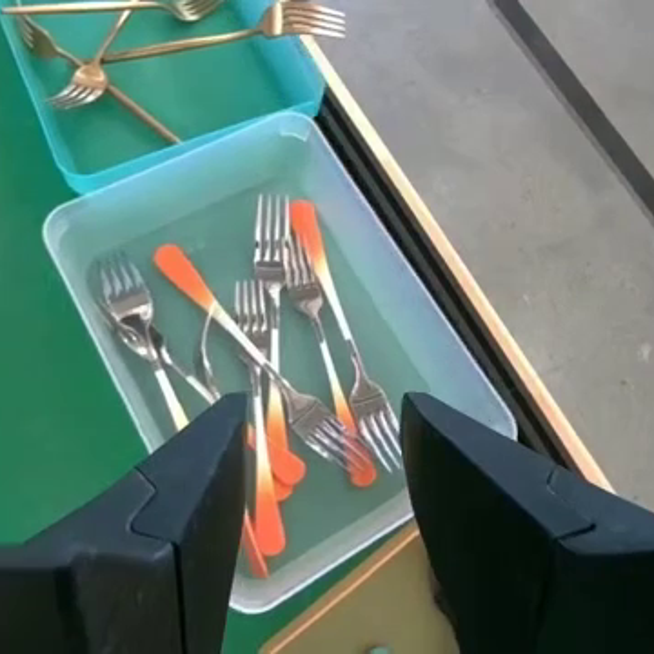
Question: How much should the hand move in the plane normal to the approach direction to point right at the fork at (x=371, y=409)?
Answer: The alignment correction needed for the fork at (x=371, y=409) in the gripper's own frame is 1.9 inches right and 5.3 inches down.

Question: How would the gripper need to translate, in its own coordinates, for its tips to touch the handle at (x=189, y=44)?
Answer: 3.4 inches left, 4.0 inches up and 16.8 inches forward, relative to the hand.

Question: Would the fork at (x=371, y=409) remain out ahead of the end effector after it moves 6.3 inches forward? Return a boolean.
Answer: true

